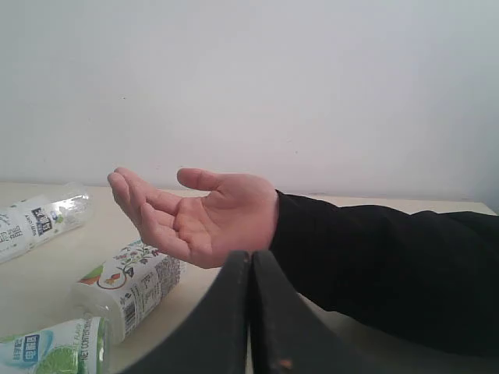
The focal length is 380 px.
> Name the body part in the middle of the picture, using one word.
Hand
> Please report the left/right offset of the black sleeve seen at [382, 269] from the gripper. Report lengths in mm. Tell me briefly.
101 mm to the right or so.
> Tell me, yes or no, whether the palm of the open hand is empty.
Yes, the palm is empty.
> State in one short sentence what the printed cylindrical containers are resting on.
The containers are lying on a light-coloured tabletop.
